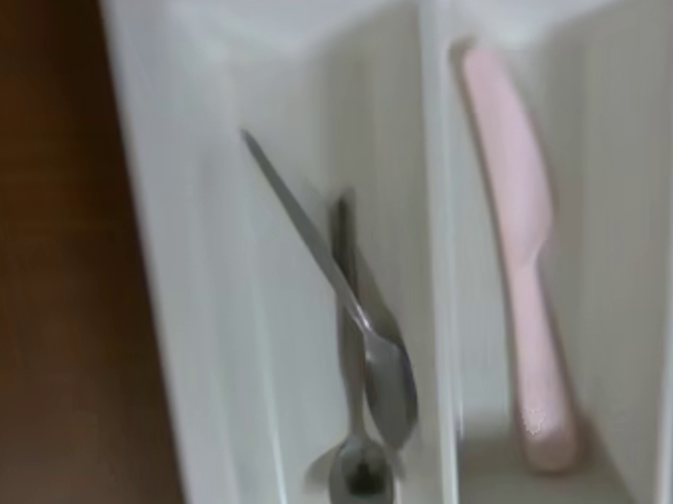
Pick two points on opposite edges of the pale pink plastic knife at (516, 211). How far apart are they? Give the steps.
Physical size ≈ 17.4 cm
Edge pixels: (489, 49), (561, 471)
Apparent size = √((561 − 489)² + (471 − 49)²) = 428 px
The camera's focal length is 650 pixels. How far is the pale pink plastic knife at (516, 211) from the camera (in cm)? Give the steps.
Depth = focal length × physical size ÷ apparent size = 650 × 17.4 ÷ 428 = 26.4 cm
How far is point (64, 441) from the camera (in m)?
0.271
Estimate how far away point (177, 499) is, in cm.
28.1
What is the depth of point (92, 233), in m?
0.249
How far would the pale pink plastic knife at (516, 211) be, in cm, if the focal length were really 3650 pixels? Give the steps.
Depth = focal length × physical size ÷ apparent size = 3650 × 17.4 ÷ 428 = 148.4 cm
